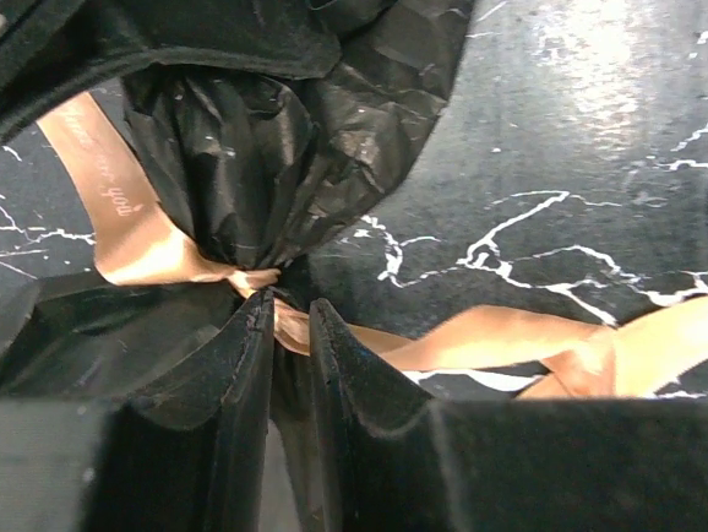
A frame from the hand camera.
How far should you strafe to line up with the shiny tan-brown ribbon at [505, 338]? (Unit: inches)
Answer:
2.9 inches to the right
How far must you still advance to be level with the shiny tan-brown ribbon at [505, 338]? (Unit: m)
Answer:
About 0.007 metres
